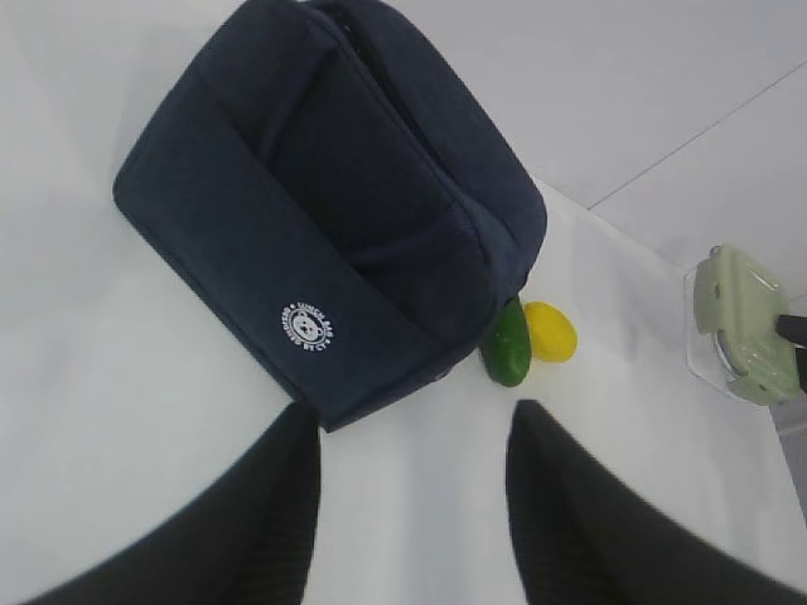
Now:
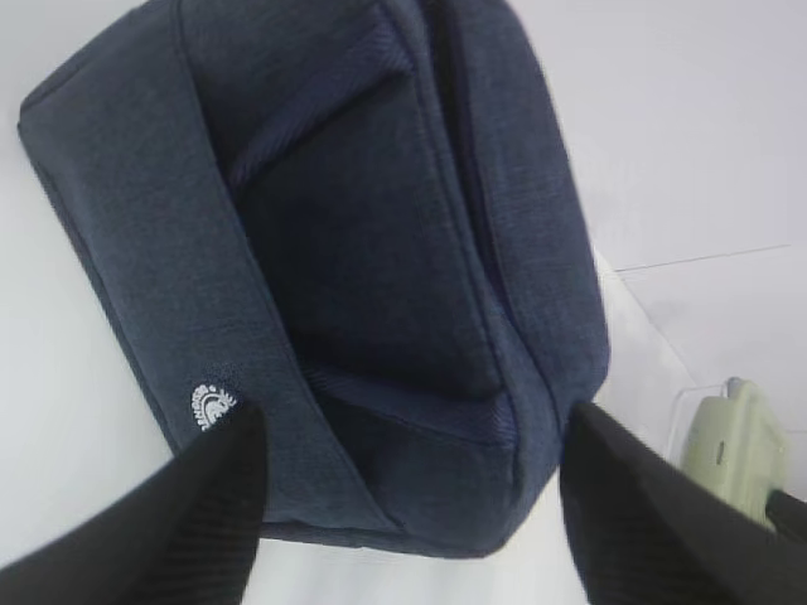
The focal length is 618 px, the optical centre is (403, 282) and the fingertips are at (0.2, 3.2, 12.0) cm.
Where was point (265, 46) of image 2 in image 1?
[255, 71]
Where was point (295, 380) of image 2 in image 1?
[340, 264]
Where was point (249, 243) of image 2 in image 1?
[285, 191]
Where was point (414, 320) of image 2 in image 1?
[396, 195]
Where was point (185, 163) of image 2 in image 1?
[232, 161]
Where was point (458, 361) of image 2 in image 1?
[425, 200]
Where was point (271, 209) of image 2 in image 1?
[291, 167]
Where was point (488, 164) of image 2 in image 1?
[412, 103]
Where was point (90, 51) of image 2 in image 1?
[152, 125]
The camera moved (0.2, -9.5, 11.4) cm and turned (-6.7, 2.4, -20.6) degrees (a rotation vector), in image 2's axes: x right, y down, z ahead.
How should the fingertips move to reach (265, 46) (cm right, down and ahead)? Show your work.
Same point in image 1: (255, 71)
Lens distortion: small
With the camera's turn undone = (255, 71) rotated by (6.7, -2.4, 20.6) degrees = (322, -61)
Shift in y = -61 - 46 = -107 px
Pixels from centre = -61 - 282 = -343 px
Depth = (focal length × move down - pixels from centre × move ahead) / shift = (618 × (-9.5) - (-343) × 11.4) / (-107) = (-5871 - (-3910.2)) / (-107) = -1960.8 / (-107) = 18.3 cm
Right of the camera = (x - centre x) × depth / focal length = (265 - 403) × 18.3 / 618 = -4.1 cm
Down from the camera = (y - centre y) × depth / focal length = (46 - 282) × 18.3 / 618 = -7.0 cm
From the fingertips = (right, down, depth) - fingertips = (-4.1, -7.0, 18.3) - (0.2, 3.2, 12.0) = (-4.3, -10.2, 6.3) cm
Between the fingers? no
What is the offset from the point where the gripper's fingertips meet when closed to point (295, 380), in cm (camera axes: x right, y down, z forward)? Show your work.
Same point in image 1: (340, 264)
Lens distortion: small
With the camera's turn undone = (340, 264) rotated by (6.7, -2.4, 20.6) degrees = (337, 166)
Shift in y = 166 - 380 = -214 px
Pixels from centre = 166 - 282 = -116 px
Depth = (focal length × move down - pixels from centre × move ahead) / shift = (618 × (-9.5) - (-116) × 11.4) / (-214) = (-5871 - (-1322.4)) / (-214) = -4548.6 / (-214) = 21.3 cm
Right of the camera = (x - centre x) × depth / focal length = (295 - 403) × 21.3 / 618 = -3.7 cm
Down from the camera = (y - centre y) × depth / focal length = (380 - 282) × 21.3 / 618 = 3.4 cm
From the fingertips = (right, down, depth) - fingertips = (-3.7, 3.4, 21.3) - (0.2, 3.2, 12.0) = (-3.9, 0.2, 9.3) cm
Between the fingers? no
